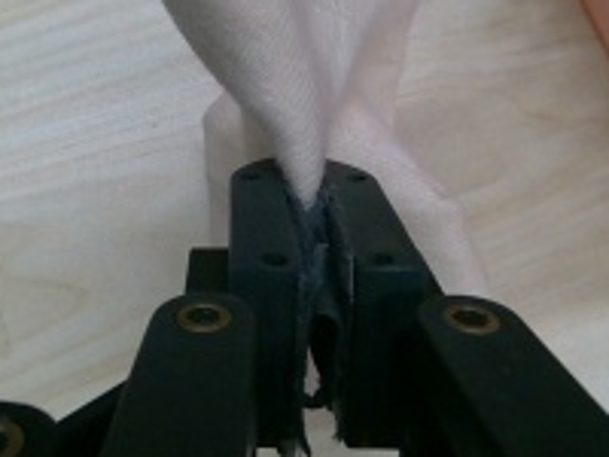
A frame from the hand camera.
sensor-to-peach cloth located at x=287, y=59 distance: 101 millimeters
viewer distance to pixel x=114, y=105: 178 millimeters
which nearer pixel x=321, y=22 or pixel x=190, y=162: pixel x=321, y=22
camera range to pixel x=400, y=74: 169 millimeters
